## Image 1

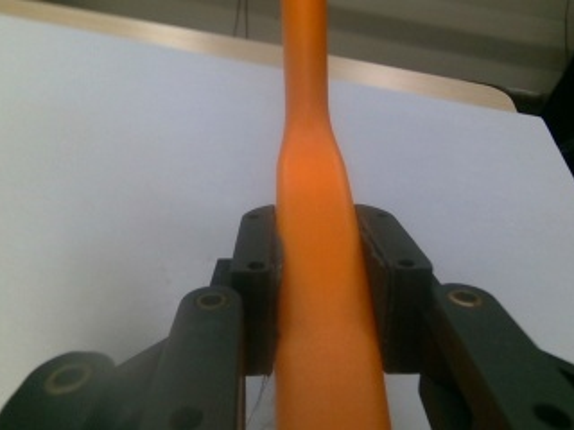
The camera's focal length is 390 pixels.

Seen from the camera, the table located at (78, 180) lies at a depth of 220 millimetres.
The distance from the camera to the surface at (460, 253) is 207 millimetres.
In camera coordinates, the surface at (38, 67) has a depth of 311 millimetres.
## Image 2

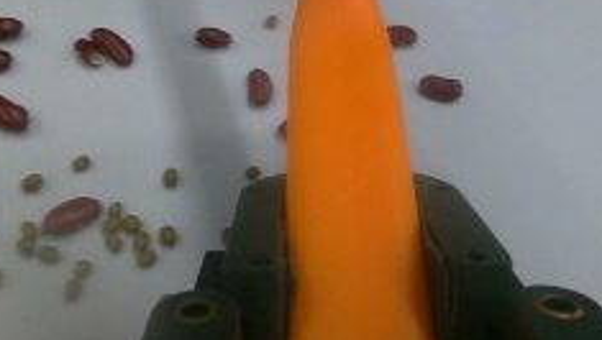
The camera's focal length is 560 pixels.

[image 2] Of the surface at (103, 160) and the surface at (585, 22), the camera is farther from the surface at (585, 22).
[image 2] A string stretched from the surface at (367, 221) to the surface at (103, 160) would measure 107 millimetres.
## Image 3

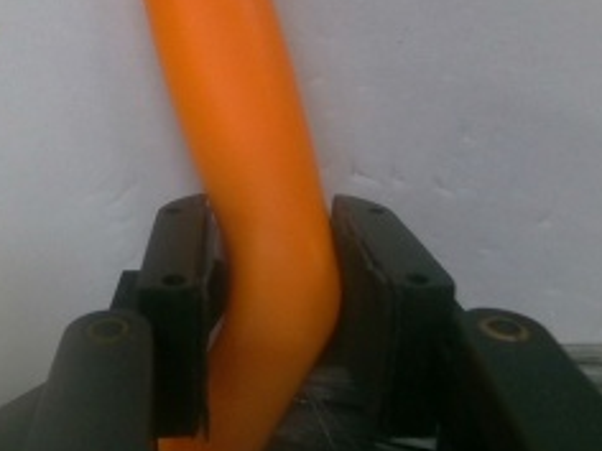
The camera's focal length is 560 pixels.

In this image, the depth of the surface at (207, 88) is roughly 85 millimetres.
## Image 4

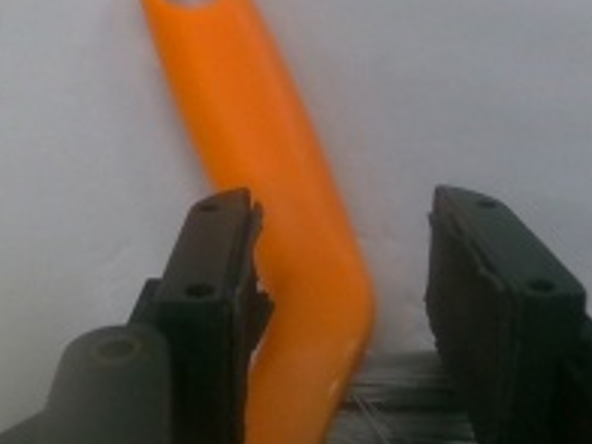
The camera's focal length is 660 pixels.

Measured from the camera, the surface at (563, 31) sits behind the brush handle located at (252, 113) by 24 millimetres.
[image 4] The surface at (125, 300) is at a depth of 129 millimetres.
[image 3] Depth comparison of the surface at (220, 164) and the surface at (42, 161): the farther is the surface at (42, 161).
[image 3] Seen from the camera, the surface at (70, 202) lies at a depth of 109 millimetres.
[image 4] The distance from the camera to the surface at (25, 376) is 123 millimetres.
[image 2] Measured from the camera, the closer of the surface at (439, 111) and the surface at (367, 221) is the surface at (367, 221).
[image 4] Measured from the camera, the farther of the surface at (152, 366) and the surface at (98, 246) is the surface at (98, 246).
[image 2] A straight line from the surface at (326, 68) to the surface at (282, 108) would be 96 millimetres long.
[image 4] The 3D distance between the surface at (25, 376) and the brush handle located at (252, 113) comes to 66 millimetres.
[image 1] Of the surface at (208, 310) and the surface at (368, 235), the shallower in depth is the surface at (208, 310).
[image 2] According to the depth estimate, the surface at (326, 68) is 93 millimetres from the camera.
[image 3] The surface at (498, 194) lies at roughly 115 millimetres from the camera.
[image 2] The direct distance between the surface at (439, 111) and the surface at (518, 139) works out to 31 millimetres.
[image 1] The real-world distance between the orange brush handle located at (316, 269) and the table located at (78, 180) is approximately 185 millimetres.
